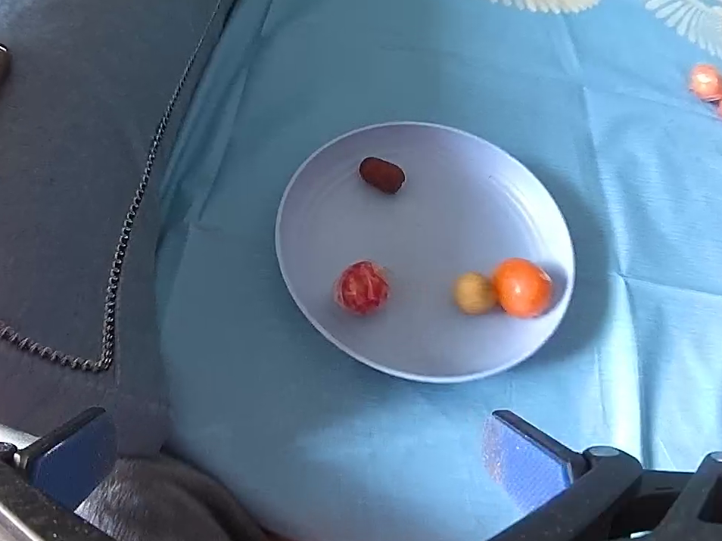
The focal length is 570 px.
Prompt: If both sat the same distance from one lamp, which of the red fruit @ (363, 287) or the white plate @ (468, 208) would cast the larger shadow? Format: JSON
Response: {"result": "the white plate"}

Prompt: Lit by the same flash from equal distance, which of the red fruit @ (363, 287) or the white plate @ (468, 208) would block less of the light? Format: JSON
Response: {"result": "the red fruit"}

